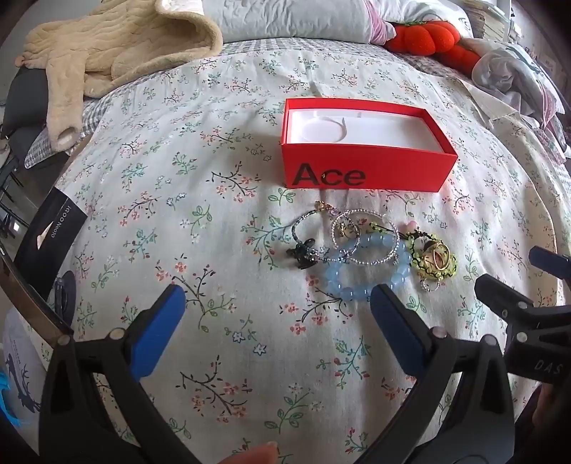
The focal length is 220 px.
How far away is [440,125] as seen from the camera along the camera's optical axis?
271 mm

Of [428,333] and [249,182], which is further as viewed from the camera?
[249,182]

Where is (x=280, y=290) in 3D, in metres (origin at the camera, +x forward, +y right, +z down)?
(0.169, 0.004, 0.052)

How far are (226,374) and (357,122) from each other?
275mm

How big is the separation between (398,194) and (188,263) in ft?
0.72

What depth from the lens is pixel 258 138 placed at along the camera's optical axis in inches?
10.41

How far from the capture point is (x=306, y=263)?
0.17 meters

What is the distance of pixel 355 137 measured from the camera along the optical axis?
0.21 m

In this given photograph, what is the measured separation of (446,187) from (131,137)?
18.94 inches

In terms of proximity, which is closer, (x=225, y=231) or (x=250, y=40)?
(x=225, y=231)

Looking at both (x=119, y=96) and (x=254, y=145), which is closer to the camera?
(x=254, y=145)

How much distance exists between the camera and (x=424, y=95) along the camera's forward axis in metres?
0.34

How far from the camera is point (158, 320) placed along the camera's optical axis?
77 millimetres

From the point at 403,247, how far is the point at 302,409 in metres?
0.16

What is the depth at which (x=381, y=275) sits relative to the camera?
16.4 centimetres

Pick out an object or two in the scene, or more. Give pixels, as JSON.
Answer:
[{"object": "empty red box", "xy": [357, 142]}]

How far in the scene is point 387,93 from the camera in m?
0.35

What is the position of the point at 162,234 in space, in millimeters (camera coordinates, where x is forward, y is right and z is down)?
(200, -114, 10)
